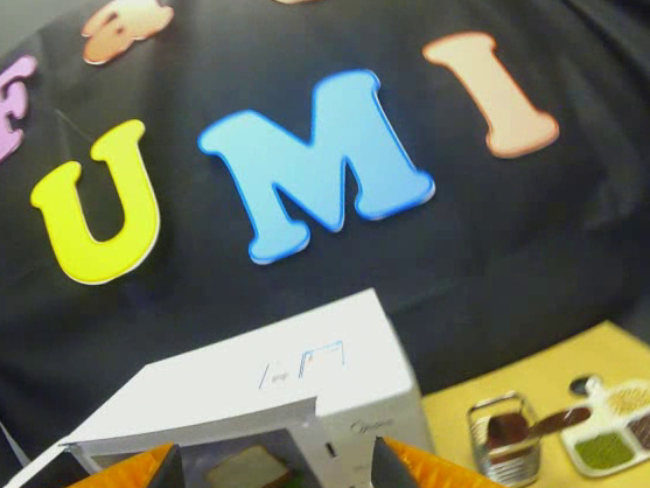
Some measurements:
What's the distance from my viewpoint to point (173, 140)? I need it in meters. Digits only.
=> 0.649
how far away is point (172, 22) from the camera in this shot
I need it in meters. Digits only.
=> 0.640
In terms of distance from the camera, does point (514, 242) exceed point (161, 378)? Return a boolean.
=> True
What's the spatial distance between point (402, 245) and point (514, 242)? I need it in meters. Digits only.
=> 0.217
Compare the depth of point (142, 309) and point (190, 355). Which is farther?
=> point (142, 309)
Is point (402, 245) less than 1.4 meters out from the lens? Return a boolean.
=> True
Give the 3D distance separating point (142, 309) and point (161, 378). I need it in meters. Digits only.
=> 0.229
